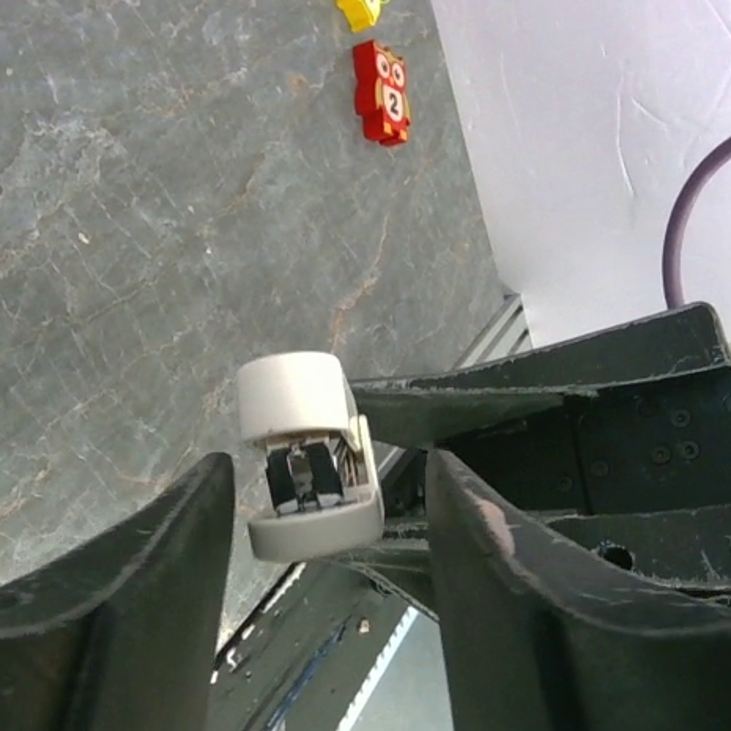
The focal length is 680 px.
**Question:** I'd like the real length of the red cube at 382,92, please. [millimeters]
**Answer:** Approximately 73 mm

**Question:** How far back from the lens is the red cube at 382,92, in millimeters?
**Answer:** Approximately 509 mm

